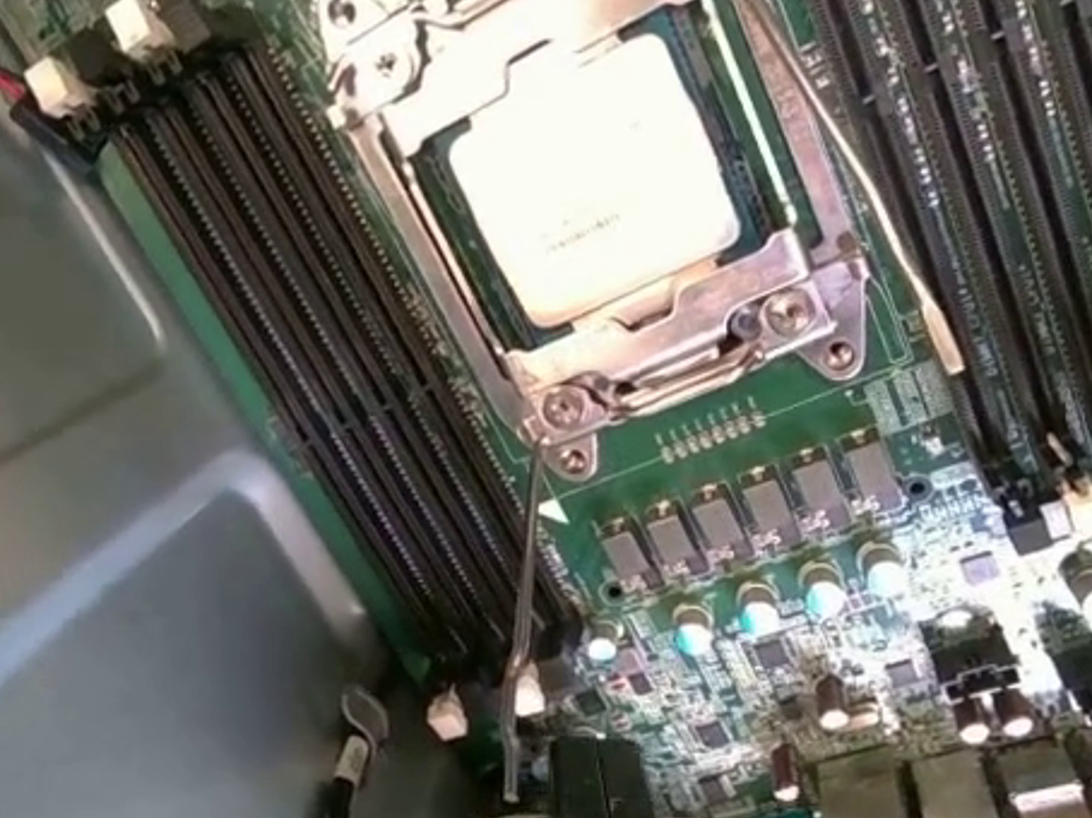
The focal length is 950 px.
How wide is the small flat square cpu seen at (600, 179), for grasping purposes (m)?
0.043m
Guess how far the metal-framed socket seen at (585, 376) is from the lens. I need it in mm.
186mm
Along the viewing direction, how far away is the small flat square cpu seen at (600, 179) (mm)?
166mm
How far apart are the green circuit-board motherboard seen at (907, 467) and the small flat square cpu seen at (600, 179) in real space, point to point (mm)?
82mm
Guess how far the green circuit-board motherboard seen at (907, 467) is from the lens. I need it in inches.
7.3in
